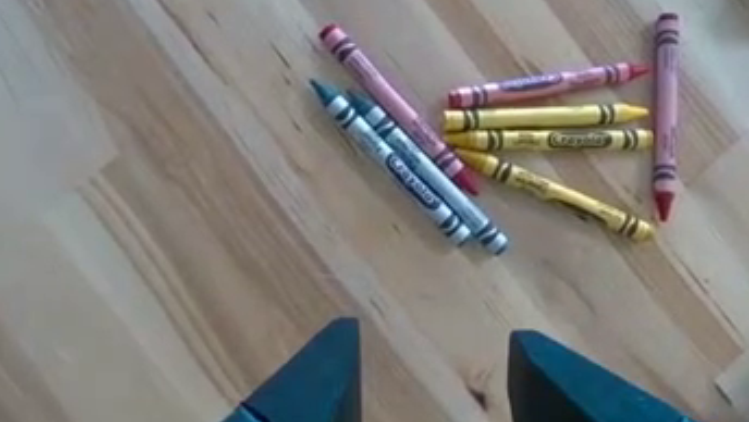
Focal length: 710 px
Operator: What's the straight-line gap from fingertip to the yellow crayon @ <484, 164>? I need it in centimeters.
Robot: 19.3 centimeters.
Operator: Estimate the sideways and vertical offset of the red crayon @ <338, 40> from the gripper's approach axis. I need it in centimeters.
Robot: 3.1 centimeters to the left, then 2.9 centimeters up.
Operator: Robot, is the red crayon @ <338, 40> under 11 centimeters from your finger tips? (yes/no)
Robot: No.
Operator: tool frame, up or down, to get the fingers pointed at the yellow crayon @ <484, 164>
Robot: Down.
